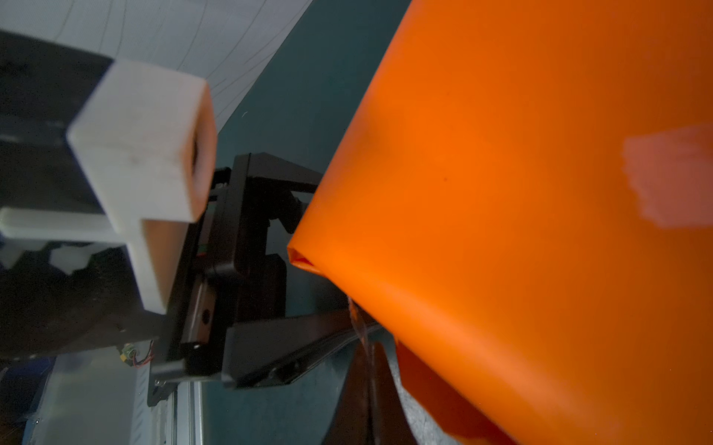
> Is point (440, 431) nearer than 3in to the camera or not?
no
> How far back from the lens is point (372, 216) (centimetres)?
8.8cm
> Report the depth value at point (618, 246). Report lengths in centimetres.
5.1cm
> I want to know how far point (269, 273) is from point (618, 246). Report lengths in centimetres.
15.4cm
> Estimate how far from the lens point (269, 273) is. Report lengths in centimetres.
15.4cm
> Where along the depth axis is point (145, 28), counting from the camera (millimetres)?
390mm
